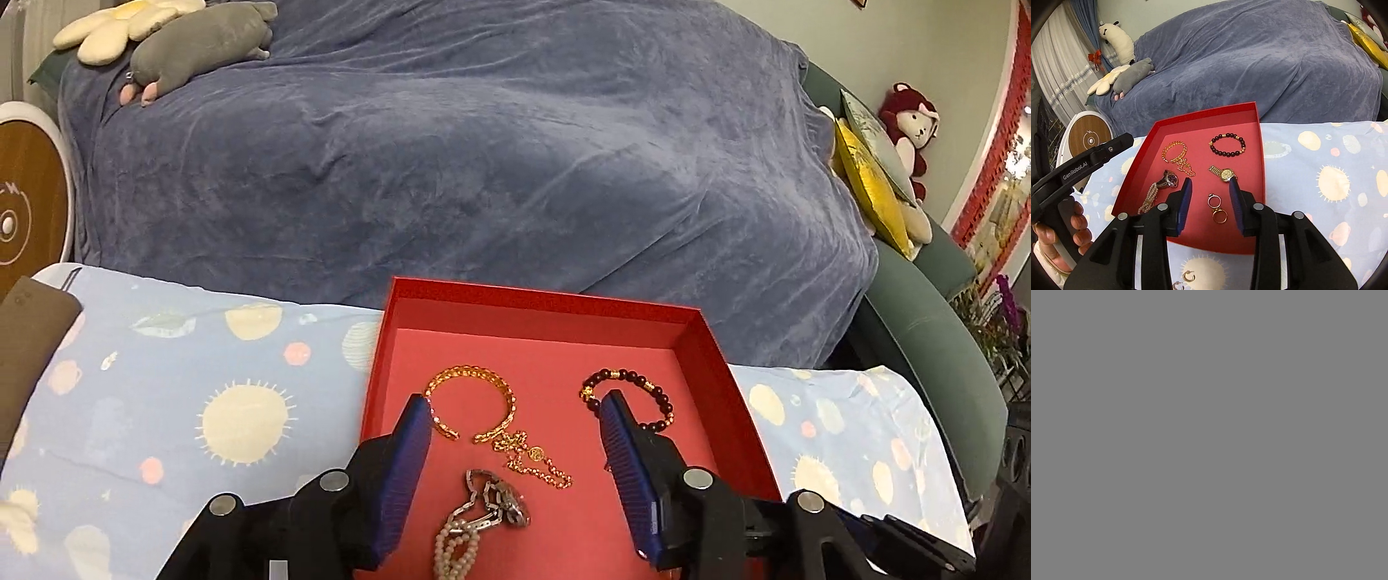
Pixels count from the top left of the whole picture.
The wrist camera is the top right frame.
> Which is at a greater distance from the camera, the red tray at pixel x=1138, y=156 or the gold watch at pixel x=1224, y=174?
red tray
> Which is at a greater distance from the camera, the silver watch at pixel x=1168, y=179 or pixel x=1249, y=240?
silver watch at pixel x=1168, y=179
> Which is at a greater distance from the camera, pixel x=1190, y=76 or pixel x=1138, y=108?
pixel x=1138, y=108
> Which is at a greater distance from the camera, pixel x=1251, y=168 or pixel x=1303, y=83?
pixel x=1303, y=83
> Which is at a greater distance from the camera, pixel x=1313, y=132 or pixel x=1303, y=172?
pixel x=1313, y=132
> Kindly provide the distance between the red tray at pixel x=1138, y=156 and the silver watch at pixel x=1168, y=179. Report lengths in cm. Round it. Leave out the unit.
9
